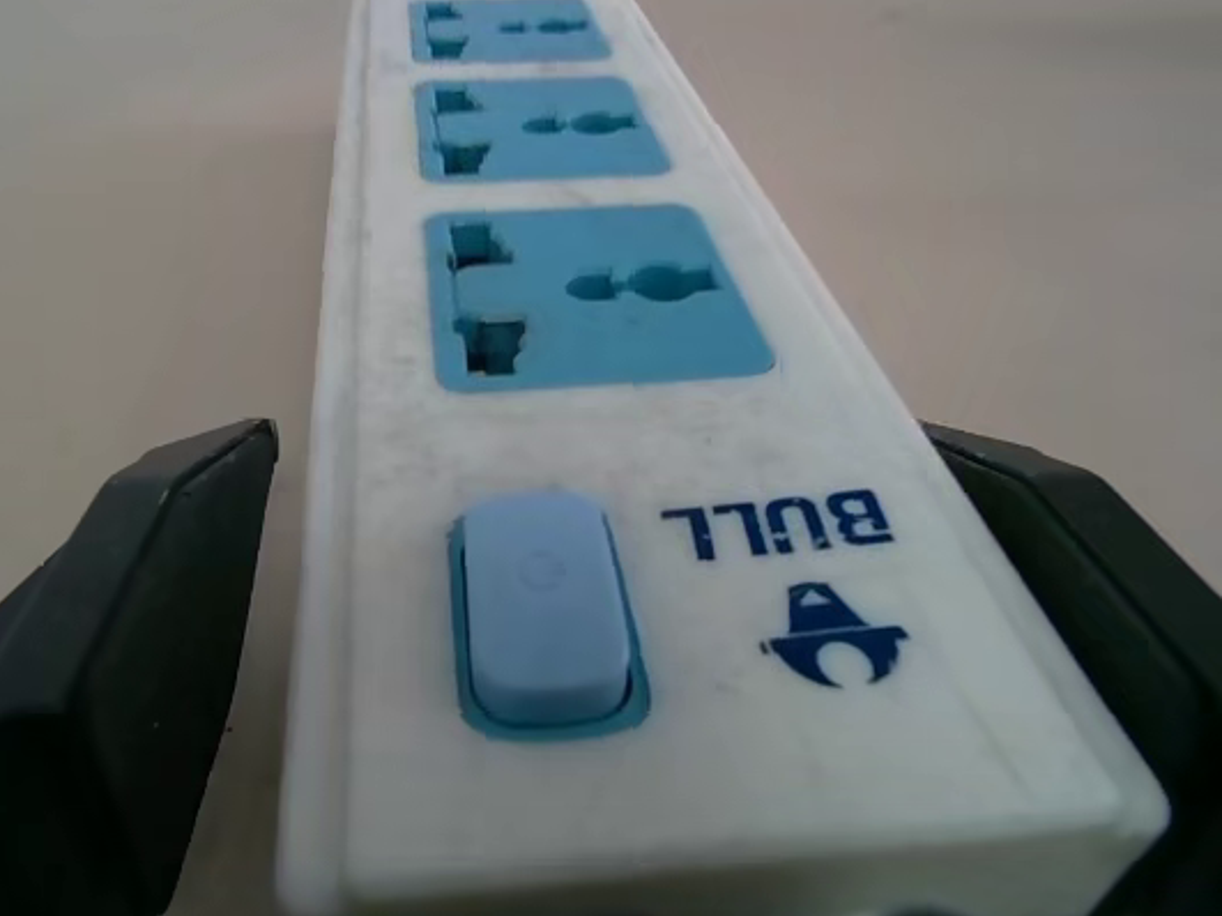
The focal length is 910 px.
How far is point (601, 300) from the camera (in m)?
0.096
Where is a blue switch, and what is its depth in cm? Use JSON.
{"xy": [548, 647], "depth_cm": 6.1}
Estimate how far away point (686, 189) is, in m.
0.115
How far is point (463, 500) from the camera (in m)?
0.074
